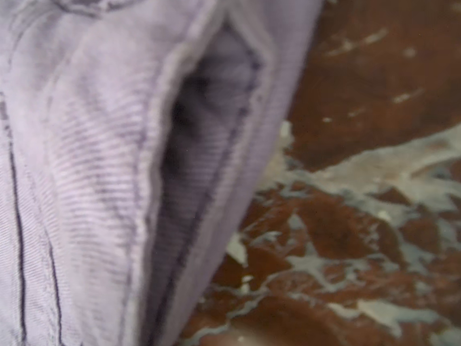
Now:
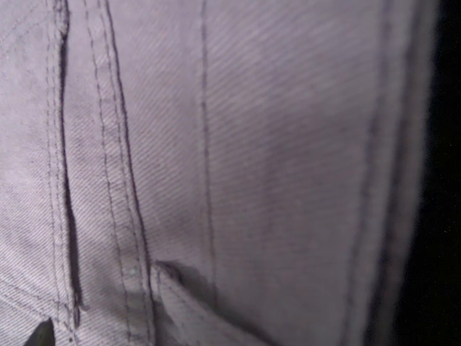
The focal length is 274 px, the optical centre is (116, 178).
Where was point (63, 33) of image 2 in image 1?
moved
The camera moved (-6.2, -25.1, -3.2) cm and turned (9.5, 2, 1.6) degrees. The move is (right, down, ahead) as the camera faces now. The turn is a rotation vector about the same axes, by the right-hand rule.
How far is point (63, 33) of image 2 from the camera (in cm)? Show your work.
Match in image 1: it moved, so can't triangulate
Depth ≈ 10.0 cm
